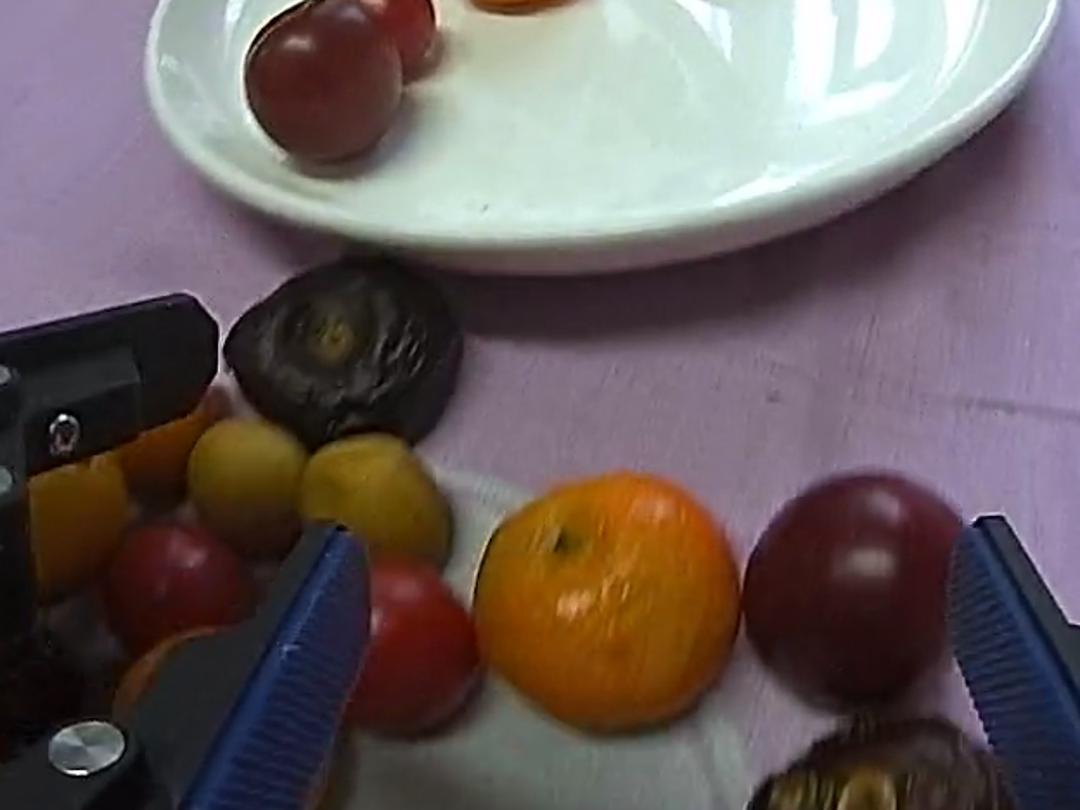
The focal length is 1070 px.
Prompt: Starting at the mandarin at (x=608, y=601) in the picture, which horizontal direction leads away from the plum at (x=854, y=587), right or left?
(1) left
(2) right
Response: (1)

Prompt: Does the plum at (x=854, y=587) come after or before the image centre in a left-to-right scan?
(1) before
(2) after
Response: (2)

